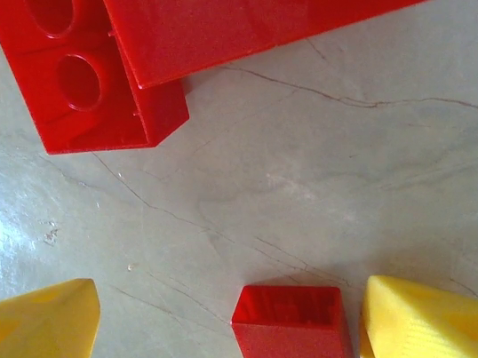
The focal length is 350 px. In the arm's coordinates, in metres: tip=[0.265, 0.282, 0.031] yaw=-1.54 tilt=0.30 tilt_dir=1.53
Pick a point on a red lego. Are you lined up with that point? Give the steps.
Red lego: pixel (290, 330)
Spot straight below the gripper: (247, 250)
Offset right in the image: about 0.017 m
Offset up in the image: about -0.014 m
Image right, in the arm's axes = (cos(yaw), sin(yaw)) = (cos(-1.54), sin(-1.54)) = (0.031, -1.000)
Image up, in the arm's axes = (-sin(yaw), cos(yaw)) = (1.000, 0.031)
Move = offset right * image right + offset up * image up = 0.017 * (0.031, -1.000) + (-0.014) * (1.000, 0.031) = (-0.013, -0.017) m
Goal = tip + move = (0.265, 0.282) + (-0.013, -0.017) = (0.252, 0.265) m
Distance to move = sqrt((-0.013)^2 + (-0.017)^2) = 0.021 m
Lined up (within 0.02 m)? 0.021 >= 0.02, so no
